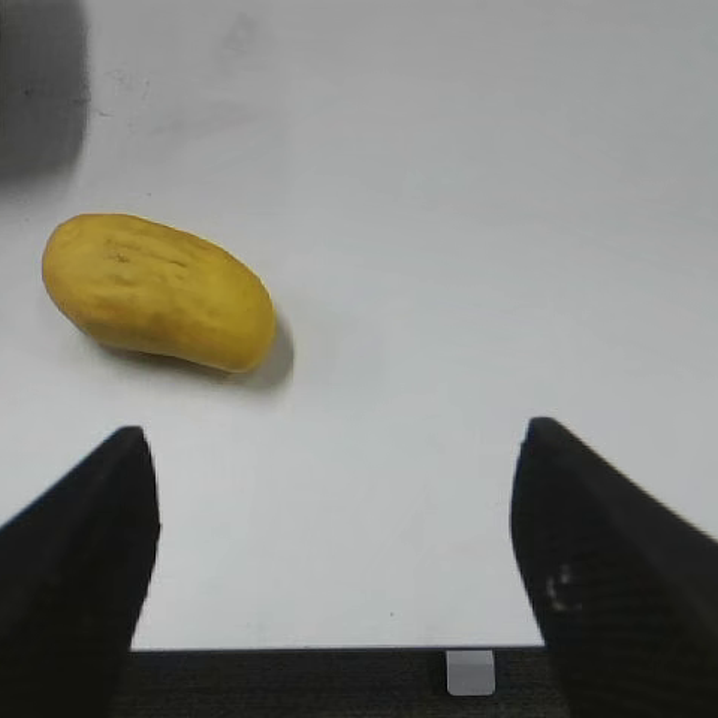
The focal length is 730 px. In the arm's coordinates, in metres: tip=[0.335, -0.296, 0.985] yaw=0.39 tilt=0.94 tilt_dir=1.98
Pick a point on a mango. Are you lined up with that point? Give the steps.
Mango: pixel (156, 292)
Going straight down, the gripper lands at: (344, 639)
Gap right in the image ~ -0.078 m
Gap up in the image ~ 0.134 m
Image right, in the arm's axes = (cos(yaw), sin(yaw)) = (cos(0.39), sin(0.39)) = (0.925, 0.380)
Image up, in the arm's axes = (-sin(yaw), cos(yaw)) = (-0.380, 0.925)
Move = gap right * image right + gap up * image up = -0.078 * (0.925, 0.380) + 0.134 * (-0.380, 0.925) = (-0.123, 0.094) m
New position = tip + move = (0.335, -0.296) + (-0.123, 0.094) = (0.212, -0.202) m
Length of the move = sqrt((-0.123)**2 + 0.094**2) = 0.155 m
Lined up (within 0.02 m)? 0.155 >= 0.02, so no
